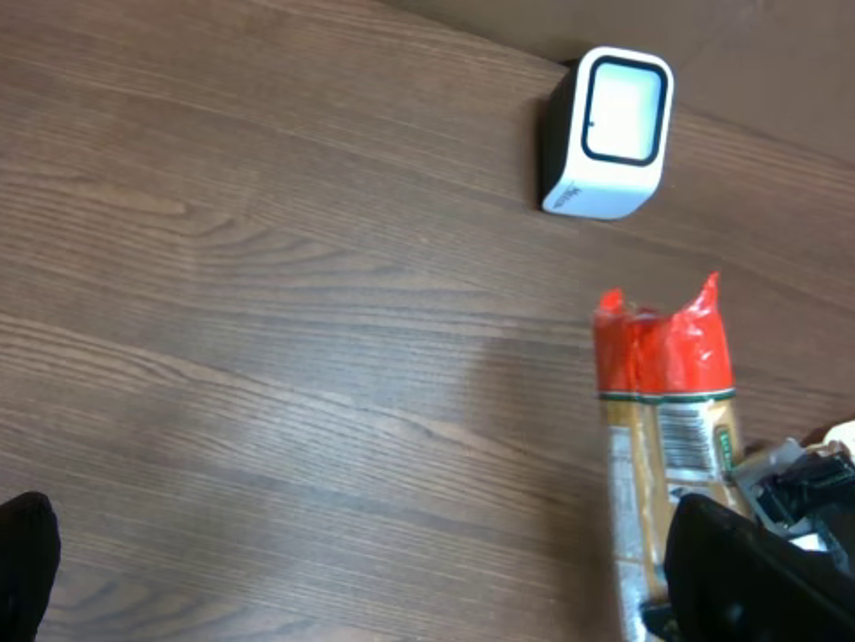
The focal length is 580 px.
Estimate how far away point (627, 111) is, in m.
0.48
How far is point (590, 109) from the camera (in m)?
0.47
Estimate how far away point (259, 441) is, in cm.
43.7
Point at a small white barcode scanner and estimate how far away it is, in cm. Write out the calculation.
Position in the image: (602, 143)
Opposite edges: (591, 216), (615, 49)
Size in the image = √((615 - 591)² + (216 - 49)²) = 169 px
Real size ≈ 13.8 cm
Depth = focal length × real size / size in the image = 580 × 13.8 / 169 = 47.4 cm
